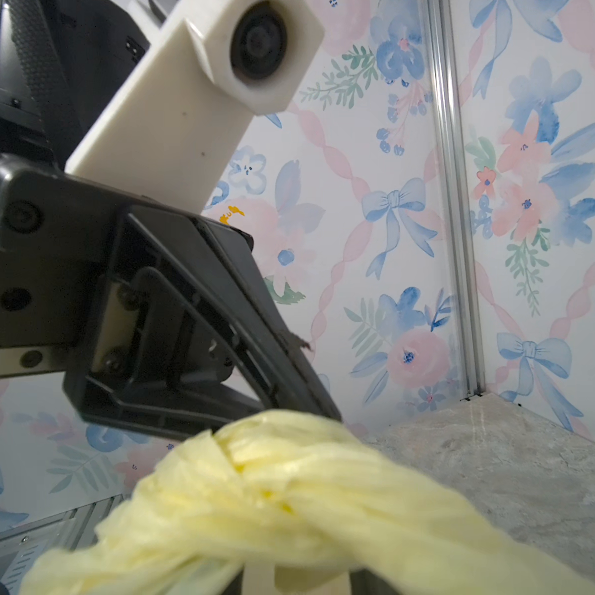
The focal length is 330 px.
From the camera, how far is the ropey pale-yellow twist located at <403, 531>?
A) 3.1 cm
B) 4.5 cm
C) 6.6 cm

C) 6.6 cm

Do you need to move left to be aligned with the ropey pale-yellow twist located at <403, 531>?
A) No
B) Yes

A) No

